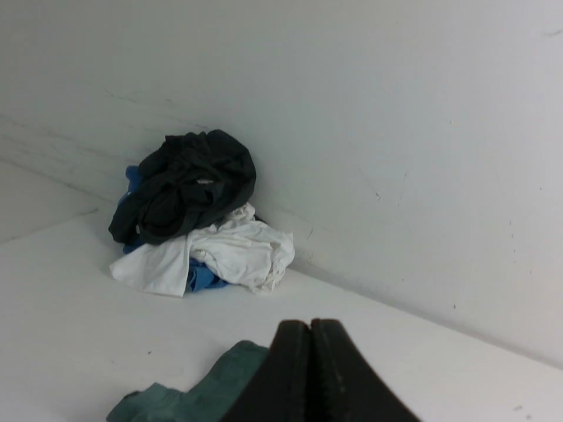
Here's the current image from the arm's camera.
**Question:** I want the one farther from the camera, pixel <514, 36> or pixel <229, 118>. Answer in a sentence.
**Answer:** Comparing pixel <229, 118> and pixel <514, 36>, the more distant object is pixel <229, 118>.

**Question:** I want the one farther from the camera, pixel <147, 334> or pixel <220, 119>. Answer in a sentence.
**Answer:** Comparing pixel <220, 119> and pixel <147, 334>, the more distant object is pixel <220, 119>.

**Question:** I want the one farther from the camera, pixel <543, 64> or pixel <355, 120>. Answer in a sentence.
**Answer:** Comparing pixel <355, 120> and pixel <543, 64>, the more distant object is pixel <355, 120>.

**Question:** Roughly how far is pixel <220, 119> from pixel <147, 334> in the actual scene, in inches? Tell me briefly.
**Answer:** Straight-line distance, pixel <220, 119> to pixel <147, 334>: 15.4 inches.

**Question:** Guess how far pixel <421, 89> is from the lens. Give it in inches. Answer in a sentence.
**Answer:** The camera's distance to pixel <421, 89> comes out to 28.9 inches.

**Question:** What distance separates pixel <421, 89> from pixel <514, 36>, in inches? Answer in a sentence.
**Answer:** The distance of pixel <421, 89> from pixel <514, 36> is about 5.2 inches.

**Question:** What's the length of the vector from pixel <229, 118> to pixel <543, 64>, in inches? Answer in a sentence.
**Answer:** The direct distance between pixel <229, 118> and pixel <543, 64> works out to 19.4 inches.

